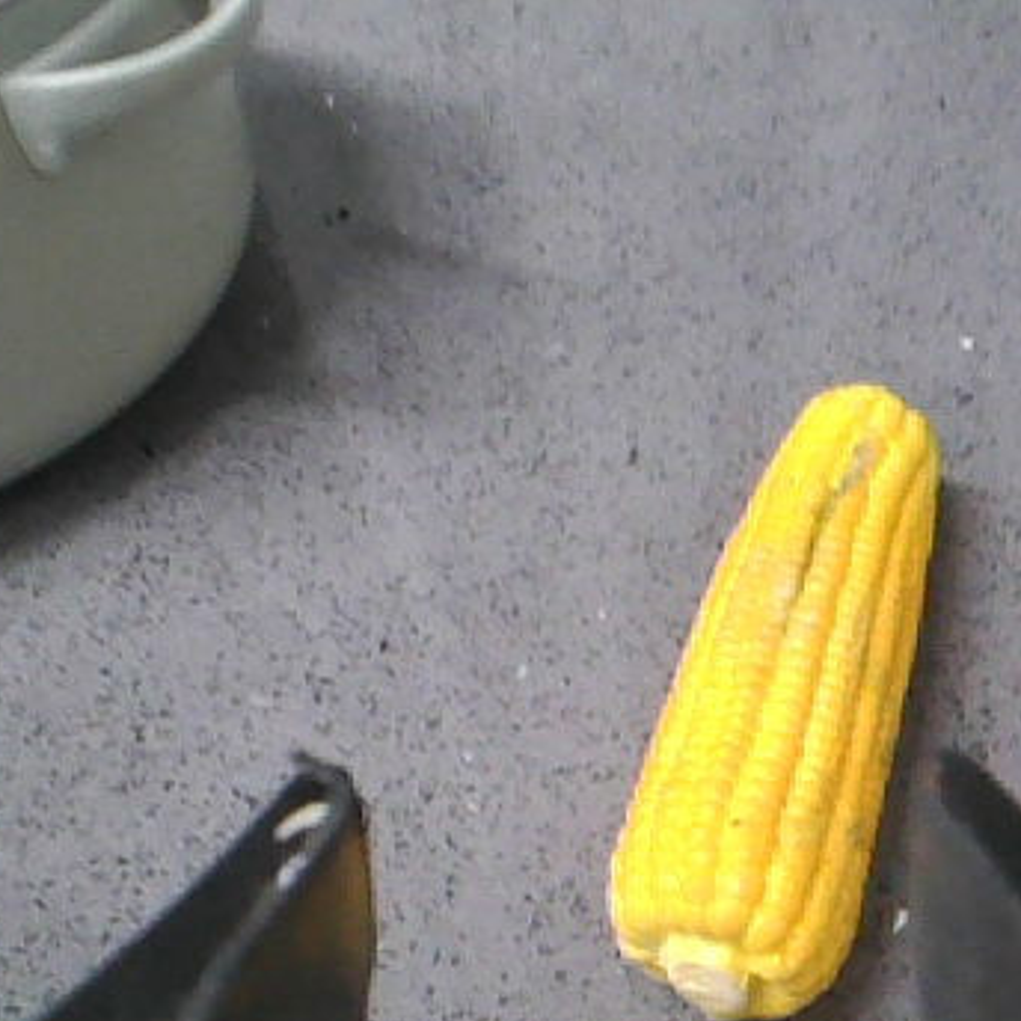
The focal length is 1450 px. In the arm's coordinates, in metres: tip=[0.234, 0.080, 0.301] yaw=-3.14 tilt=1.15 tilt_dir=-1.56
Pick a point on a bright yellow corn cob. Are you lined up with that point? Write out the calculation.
Bright yellow corn cob: at (743, 859)
Where the gripper would land if lowered straight down: below the image
Gap right in the image ≈ 0.015 m
Gap up in the image ≈ 0.077 m
Image right, in the arm's axes = (cos(yaw), sin(yaw)) = (cos(-3.14), sin(-3.14)) = (-1.000, -0.002)
Image up, in the arm's axes = (-sin(yaw), cos(yaw)) = (0.002, -1.000)
Move = gap right × image right + gap up × image up = 0.015 × (-1.000, -0.002) + 0.077 × (0.002, -1.000) = (-0.015, -0.077) m
Target = tip + move = (0.234, 0.080) + (-0.015, -0.077) = (0.219, 0.003) m
Length of the move = √((-0.015)² + (-0.077)²) = 0.078 m
Lined up (within 0.02 m)? 0.078 ≥ 0.02, so no
